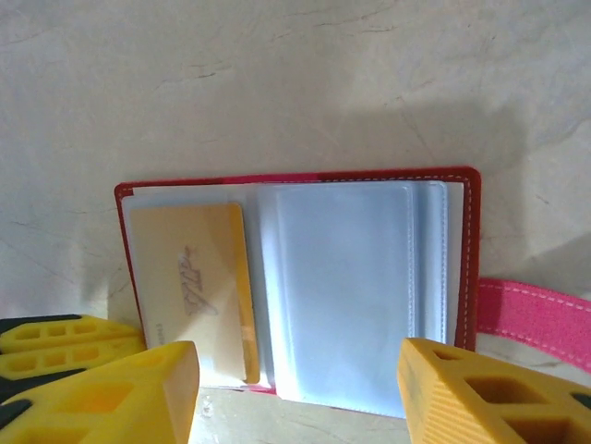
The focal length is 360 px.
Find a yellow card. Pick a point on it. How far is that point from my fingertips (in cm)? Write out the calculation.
Where the fingertips would meet: pixel (297, 360), depth ~ 9.3 cm
Yellow card: pixel (189, 259), depth ~ 16.4 cm
Ahead = object depth - fingertip depth = 16.4 - 9.3 = 7.1 cm
Right of the fingertips ~ -4.7 cm
Down from the fingertips ~ -1.9 cm
Distance = sqrt(ahead**2 + right**2 + down**2) = sqrt(7.1**2 + (-4.7)**2 + (-1.9)**2) = 8.7 cm
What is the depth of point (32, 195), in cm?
20.4
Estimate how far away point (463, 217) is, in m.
0.129
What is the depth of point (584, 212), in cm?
12.0
